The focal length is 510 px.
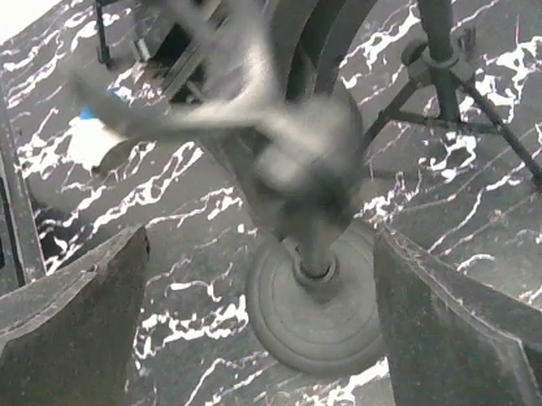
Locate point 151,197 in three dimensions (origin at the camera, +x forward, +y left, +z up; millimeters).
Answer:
(498, 117, 6)

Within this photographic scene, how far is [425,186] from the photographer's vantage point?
399 mm

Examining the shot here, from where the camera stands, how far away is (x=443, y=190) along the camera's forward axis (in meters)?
0.393

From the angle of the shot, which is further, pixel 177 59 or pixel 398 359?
pixel 177 59

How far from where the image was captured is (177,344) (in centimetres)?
42.7

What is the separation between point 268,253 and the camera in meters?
0.425

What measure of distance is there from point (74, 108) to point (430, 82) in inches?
16.66

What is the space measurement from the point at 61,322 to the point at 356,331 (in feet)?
1.018

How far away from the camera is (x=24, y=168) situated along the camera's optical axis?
1.921 ft

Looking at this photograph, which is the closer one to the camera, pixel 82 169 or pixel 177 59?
pixel 177 59

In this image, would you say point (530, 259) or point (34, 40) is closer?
point (530, 259)

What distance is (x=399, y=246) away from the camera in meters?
0.128

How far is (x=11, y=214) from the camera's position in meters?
0.568

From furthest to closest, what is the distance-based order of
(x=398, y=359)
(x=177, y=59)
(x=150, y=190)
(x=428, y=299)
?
(x=150, y=190), (x=177, y=59), (x=398, y=359), (x=428, y=299)

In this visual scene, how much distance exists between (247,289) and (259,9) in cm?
28.1

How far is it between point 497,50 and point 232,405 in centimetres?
35.7

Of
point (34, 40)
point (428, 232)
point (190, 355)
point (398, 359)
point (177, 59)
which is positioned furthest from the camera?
point (34, 40)

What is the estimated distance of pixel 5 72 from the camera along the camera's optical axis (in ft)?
2.226

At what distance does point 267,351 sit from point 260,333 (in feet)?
0.047

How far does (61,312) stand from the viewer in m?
0.089

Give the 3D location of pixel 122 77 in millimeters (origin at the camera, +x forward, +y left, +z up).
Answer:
(581, 172, 146)

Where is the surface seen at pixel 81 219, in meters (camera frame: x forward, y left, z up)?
(0.521, 0.194, -0.016)

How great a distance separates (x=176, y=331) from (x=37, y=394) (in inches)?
14.22
